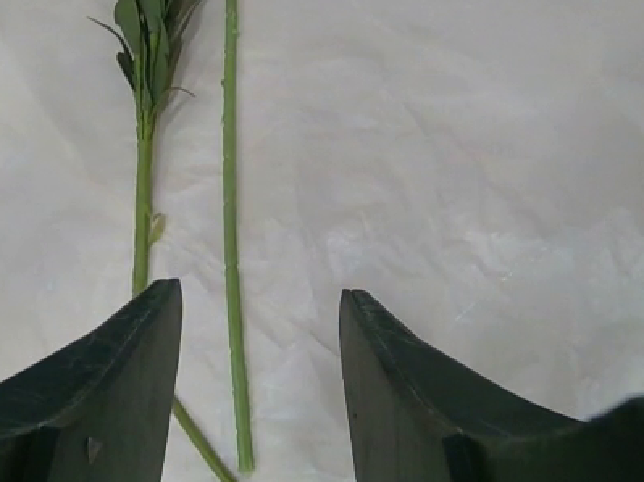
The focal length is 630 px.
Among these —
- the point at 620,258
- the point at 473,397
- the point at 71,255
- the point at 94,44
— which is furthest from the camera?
the point at 94,44

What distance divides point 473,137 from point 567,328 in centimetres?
8.8

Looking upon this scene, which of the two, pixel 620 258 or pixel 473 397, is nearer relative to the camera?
pixel 473 397

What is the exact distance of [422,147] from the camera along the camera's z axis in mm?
283

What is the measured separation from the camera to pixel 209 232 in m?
0.294

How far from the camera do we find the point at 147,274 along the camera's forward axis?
0.969 feet

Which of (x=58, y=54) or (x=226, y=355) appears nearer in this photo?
(x=226, y=355)

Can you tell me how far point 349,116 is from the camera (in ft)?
0.960

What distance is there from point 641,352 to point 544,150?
0.088m

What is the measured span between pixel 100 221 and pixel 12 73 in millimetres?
108

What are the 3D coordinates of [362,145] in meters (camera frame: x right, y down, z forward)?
(0.018, -0.043, 0.289)

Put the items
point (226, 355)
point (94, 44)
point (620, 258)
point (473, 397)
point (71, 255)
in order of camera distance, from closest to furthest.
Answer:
point (473, 397), point (620, 258), point (226, 355), point (71, 255), point (94, 44)

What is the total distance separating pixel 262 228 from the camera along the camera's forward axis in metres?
0.290

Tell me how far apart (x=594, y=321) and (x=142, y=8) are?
0.245 m

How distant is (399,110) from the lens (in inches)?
11.37

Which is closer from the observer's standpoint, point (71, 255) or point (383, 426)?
point (383, 426)

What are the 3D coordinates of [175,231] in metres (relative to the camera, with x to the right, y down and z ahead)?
(-0.070, -0.005, 0.297)

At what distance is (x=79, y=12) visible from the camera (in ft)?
1.097

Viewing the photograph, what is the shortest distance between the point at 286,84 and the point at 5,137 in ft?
0.514

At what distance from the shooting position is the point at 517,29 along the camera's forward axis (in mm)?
286

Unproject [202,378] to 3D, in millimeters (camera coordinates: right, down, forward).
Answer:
(-54, 61, 281)

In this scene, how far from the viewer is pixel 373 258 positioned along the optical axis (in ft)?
0.910

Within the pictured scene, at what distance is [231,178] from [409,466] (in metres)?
0.232
